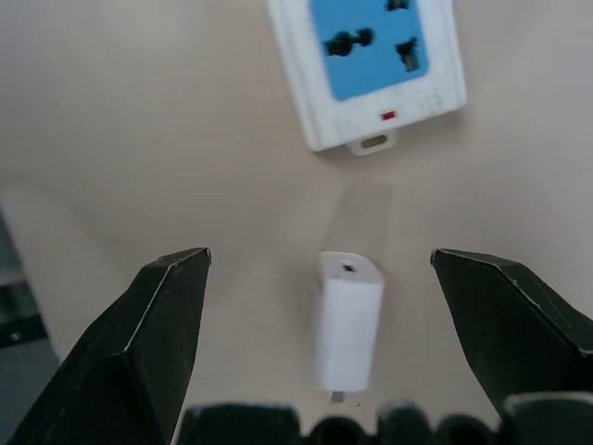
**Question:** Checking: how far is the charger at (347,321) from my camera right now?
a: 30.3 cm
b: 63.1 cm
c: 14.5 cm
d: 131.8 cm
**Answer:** c

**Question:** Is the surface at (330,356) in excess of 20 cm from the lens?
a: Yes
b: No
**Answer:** b

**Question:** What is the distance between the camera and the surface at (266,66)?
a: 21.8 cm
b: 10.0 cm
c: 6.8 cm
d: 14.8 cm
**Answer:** d

